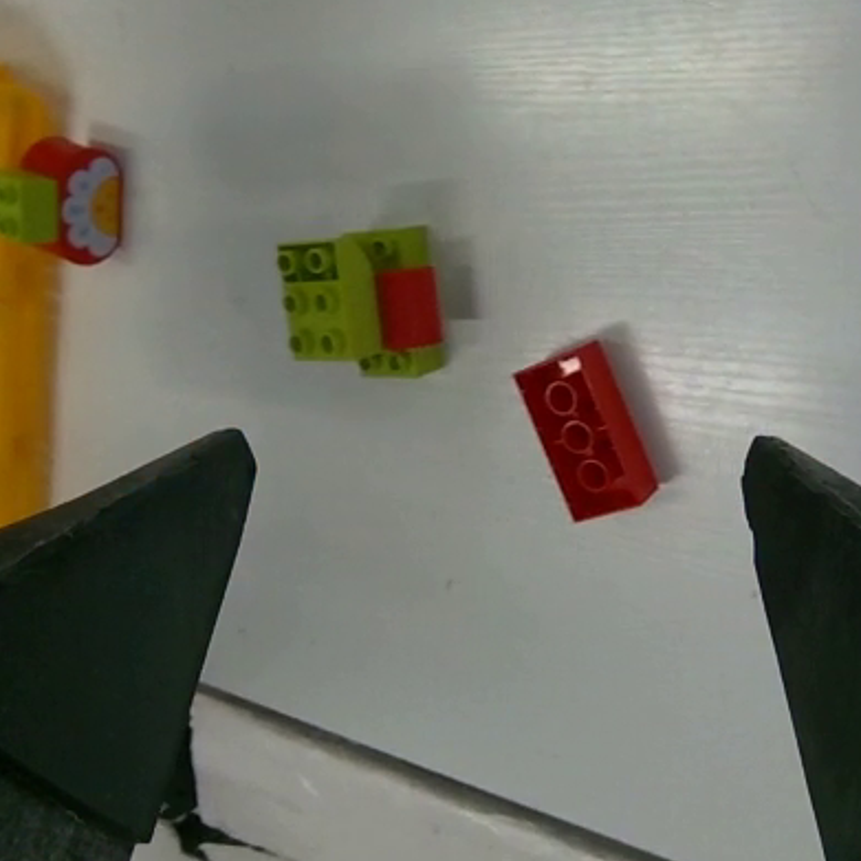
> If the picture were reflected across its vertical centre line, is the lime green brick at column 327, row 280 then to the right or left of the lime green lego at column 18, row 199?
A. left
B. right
A
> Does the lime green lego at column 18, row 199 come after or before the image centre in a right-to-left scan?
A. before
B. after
B
